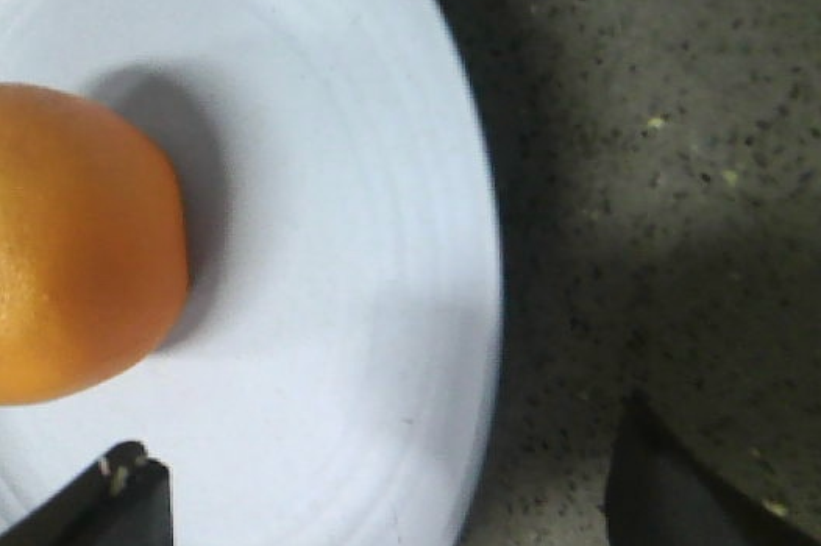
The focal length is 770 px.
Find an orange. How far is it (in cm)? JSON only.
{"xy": [31, 272], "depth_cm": 15.4}
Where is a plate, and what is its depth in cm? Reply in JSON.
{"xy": [312, 401], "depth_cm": 19.0}
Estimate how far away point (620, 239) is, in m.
0.154
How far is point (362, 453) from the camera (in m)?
0.180
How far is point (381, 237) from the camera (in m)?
0.173
